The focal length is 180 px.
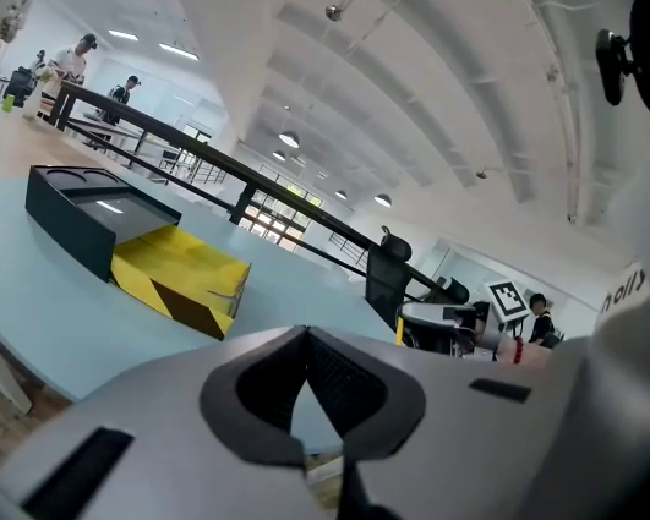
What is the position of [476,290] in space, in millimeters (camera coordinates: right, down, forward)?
(4162, 910, 4402)

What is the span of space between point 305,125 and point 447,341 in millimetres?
5392

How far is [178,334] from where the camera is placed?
193mm

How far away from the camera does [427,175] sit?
13.991ft

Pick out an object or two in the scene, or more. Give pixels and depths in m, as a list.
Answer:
- sleeve (179,278): 0.275 m

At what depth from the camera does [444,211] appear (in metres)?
4.733

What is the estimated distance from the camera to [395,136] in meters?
3.542

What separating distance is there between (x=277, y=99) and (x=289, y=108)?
1.239 ft

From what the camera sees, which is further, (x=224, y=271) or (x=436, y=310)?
(x=224, y=271)

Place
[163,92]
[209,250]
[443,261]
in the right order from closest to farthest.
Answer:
[209,250] → [163,92] → [443,261]

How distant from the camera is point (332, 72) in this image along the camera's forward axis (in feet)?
8.178

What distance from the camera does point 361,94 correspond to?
9.201 ft

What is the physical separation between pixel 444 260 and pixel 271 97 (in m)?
6.712

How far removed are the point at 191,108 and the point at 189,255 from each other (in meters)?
5.380

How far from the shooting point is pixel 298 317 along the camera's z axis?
41.9cm

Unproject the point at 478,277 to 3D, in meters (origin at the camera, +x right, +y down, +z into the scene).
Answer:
(4.308, 0.561, 4.517)

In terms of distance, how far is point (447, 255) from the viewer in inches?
210.22

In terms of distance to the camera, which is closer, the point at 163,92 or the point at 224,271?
the point at 224,271
